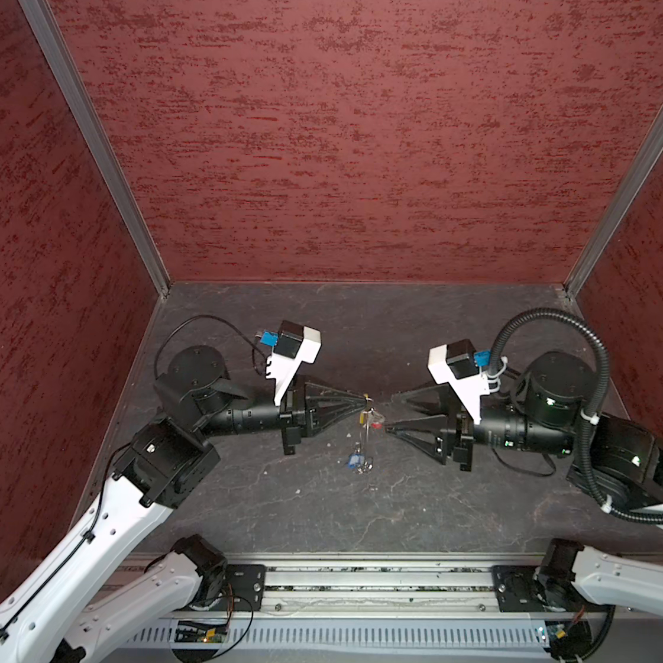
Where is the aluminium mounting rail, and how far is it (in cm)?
(299, 589), 76.7 cm
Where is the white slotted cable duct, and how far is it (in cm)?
(138, 639), 55.6 cm
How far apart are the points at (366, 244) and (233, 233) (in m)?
0.353
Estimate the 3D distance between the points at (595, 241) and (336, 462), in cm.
87.4
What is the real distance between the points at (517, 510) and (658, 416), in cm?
39.0
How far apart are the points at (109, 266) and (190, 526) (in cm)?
60.9
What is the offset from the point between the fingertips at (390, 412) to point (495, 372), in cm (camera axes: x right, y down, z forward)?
10.3, -5.9, -8.5
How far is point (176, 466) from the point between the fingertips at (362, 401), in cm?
22.1
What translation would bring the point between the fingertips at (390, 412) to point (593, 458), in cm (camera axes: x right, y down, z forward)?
19.8, 2.7, -9.9
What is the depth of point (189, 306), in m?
1.192
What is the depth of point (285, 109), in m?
0.880
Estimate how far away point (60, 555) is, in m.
0.413
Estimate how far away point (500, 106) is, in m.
0.878
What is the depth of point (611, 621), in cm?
71.7
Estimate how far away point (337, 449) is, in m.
0.926
